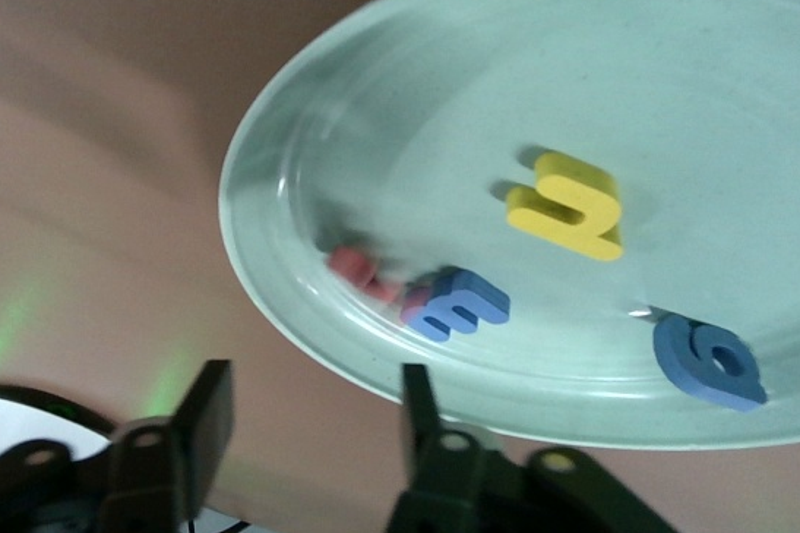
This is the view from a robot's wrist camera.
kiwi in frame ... nope
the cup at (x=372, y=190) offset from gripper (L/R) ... not in the image
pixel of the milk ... can't see any milk
the green plate at (x=464, y=59) distance (gripper tips) ... 10.6 cm
